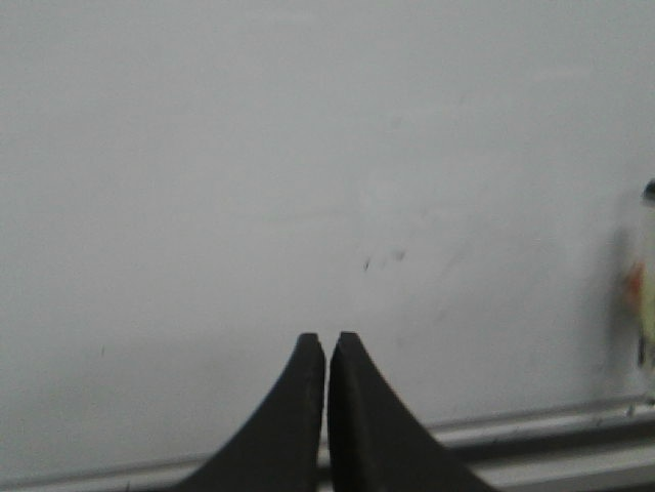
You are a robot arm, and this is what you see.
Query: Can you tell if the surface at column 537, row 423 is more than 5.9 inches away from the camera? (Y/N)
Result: Y
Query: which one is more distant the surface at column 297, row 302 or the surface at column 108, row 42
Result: surface at column 297, row 302
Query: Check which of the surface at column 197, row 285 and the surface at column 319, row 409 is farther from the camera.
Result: surface at column 197, row 285
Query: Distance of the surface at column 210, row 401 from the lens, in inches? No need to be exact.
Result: 11
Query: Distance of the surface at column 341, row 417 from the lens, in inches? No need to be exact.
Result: 3
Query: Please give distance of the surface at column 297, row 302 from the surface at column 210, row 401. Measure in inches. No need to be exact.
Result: 3
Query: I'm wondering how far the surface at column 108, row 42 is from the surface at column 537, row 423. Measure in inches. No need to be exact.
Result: 12
